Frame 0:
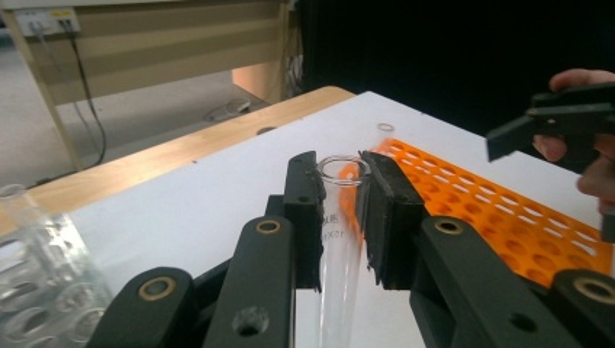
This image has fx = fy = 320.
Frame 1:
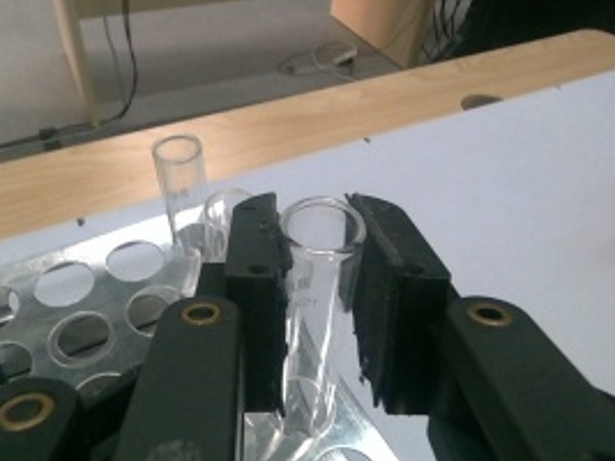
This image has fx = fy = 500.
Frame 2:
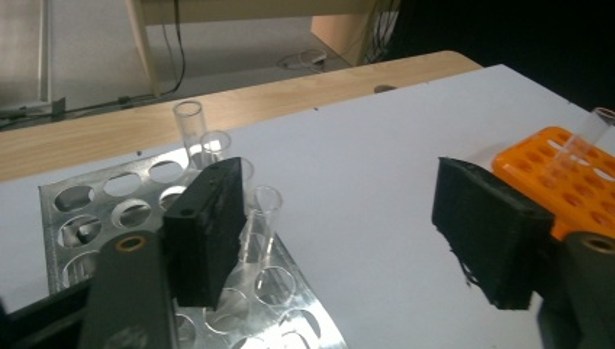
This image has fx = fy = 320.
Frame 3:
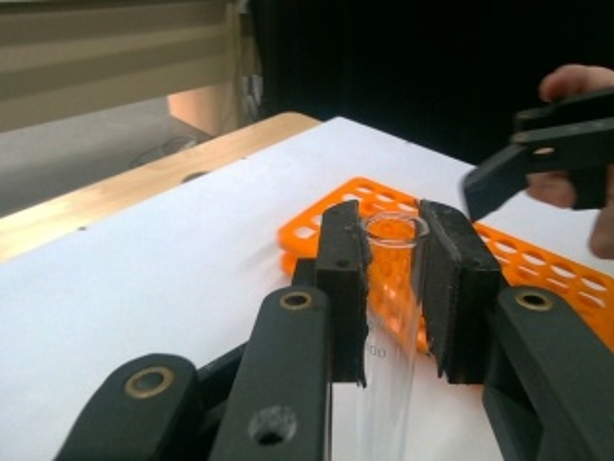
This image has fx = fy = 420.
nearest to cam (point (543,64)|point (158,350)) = Point (158,350).
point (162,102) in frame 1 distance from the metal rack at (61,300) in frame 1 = 1597 mm.
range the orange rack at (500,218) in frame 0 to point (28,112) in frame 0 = 2517 mm.
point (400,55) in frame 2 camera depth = 1451 mm.
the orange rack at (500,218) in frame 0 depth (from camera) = 302 mm.
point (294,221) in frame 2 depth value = 265 mm.
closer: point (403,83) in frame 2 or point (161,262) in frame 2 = Point (161,262) in frame 2.
